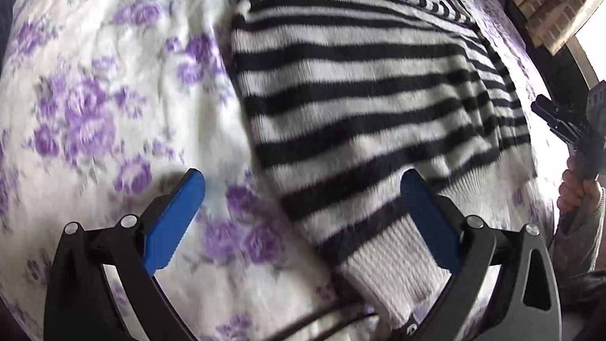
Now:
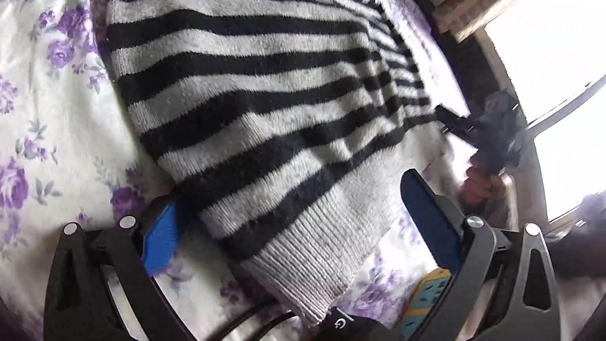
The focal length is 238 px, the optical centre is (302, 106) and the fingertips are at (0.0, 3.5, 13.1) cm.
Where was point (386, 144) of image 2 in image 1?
[481, 163]
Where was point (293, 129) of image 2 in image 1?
[399, 147]
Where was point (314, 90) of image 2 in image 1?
[419, 111]
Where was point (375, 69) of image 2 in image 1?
[473, 89]
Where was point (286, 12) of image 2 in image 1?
[391, 39]
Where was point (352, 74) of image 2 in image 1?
[453, 95]
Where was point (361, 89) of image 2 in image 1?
[460, 110]
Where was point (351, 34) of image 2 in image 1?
[450, 57]
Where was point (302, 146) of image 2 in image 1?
[406, 162]
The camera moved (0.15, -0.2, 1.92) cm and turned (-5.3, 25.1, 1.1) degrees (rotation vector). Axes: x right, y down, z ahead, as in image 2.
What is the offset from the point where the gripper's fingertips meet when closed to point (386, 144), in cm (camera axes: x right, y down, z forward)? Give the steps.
Match in image 1: (481, 163)
Lens distortion: too large to triangulate
Estimated depth ≈ 19.3 cm
Right of the camera ≈ 7.2 cm
Down from the camera ≈ 3.3 cm
From the fingertips = (right, down, depth) − fingertips = (7.2, 3.3, 19.3) − (0.0, 3.5, 13.1) = (7.2, -0.2, 6.2) cm
Would the fingertips close on that exact spot? no
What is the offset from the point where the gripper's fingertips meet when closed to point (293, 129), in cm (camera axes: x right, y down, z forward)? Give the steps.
Match in image 1: (399, 147)
Lens distortion: small
With the camera's turn undone = (399, 147) rotated by (5.3, -25.1, -1.1) degrees = (290, 121)
Disparity in y = 121 − 129 = -8 px, too small to triangulate
Estimated depth ≈ 13.3 cm
Right of the camera = (x − centre x) × depth ÷ focal length = (293 − 302) × 13.3 ÷ 238 = -0.5 cm
Down from the camera = (y − centre y) × depth ÷ focal length = (129 − 106) × 13.3 ÷ 238 = 1.3 cm
From the fingertips = (right, down, depth) − fingertips = (-0.5, 1.3, 13.3) − (0.0, 3.5, 13.1) = (-0.5, -2.2, 0.2) cm
Would the fingertips close on that exact spot? no
